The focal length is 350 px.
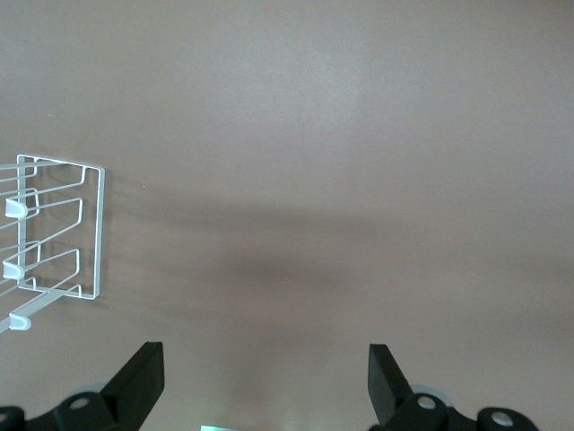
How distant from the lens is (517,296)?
21.25 inches

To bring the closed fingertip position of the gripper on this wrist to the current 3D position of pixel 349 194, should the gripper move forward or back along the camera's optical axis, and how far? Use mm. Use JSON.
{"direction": "forward", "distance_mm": 342}

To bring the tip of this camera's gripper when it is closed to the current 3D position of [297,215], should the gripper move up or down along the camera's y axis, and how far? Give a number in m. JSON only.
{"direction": "up", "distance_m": 0.067}

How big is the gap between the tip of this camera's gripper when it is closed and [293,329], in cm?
41.6

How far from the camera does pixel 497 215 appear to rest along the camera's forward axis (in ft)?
1.67

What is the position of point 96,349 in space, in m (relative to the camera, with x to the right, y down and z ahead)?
(-0.328, 0.221, 0.584)

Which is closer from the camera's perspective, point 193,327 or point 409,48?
point 409,48

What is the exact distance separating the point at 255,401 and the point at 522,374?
0.45 meters

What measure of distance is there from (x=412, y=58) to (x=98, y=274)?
561 millimetres

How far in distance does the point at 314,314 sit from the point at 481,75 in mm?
418

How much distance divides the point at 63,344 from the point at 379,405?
63.2 centimetres

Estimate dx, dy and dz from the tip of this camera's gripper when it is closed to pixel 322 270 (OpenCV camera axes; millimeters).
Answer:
(61, 17, 372)

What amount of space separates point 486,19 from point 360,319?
455 millimetres

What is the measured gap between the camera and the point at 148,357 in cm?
13.5

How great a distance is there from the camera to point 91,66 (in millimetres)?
472

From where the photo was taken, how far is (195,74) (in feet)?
1.55

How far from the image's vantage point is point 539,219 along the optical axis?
0.51m

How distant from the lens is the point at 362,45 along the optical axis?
0.46 m

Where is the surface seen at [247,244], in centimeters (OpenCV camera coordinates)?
(-6.4, 3.8, 52.9)

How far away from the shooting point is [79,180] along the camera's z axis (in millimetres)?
511

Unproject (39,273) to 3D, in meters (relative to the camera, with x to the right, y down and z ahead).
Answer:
(-0.400, 0.086, 0.549)

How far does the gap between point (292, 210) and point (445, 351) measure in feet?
1.13

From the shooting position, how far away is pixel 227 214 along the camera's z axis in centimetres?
51.8

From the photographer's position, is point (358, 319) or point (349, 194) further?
point (358, 319)
